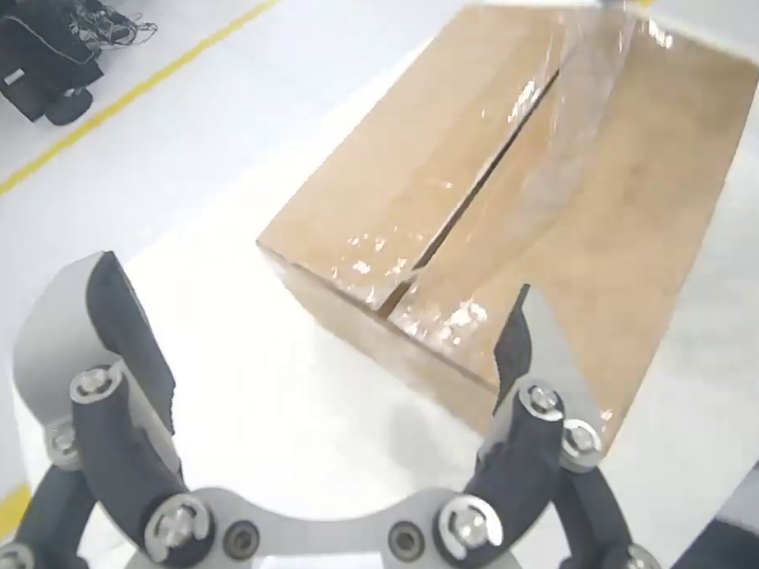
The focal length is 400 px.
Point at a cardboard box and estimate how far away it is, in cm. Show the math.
Pixel: (559, 151)
Edges: (348, 136), (686, 275)
Apparent size = √((686 - 348)² + (275 - 136)²) = 365 px
Physical size ≈ 22.7 cm
Distance = focal length · physical size / apparent size = 400 · 22.7 / 365 = 24.9 cm
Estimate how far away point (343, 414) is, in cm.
36.9
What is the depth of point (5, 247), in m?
1.53
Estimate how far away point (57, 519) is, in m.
0.07
